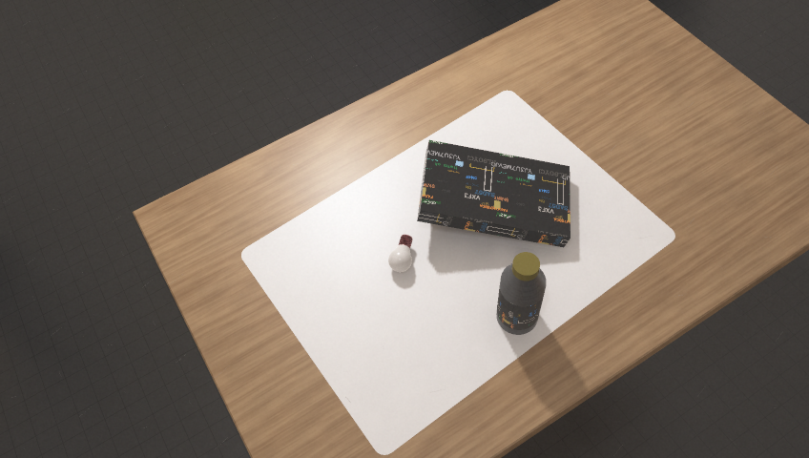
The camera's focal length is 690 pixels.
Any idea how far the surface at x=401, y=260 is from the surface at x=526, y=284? ~190 mm
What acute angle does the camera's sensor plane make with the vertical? ~57 degrees
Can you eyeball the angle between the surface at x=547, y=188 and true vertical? ~78 degrees
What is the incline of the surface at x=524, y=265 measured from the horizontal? ~0 degrees
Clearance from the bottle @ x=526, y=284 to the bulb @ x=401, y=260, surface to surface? ~125 mm
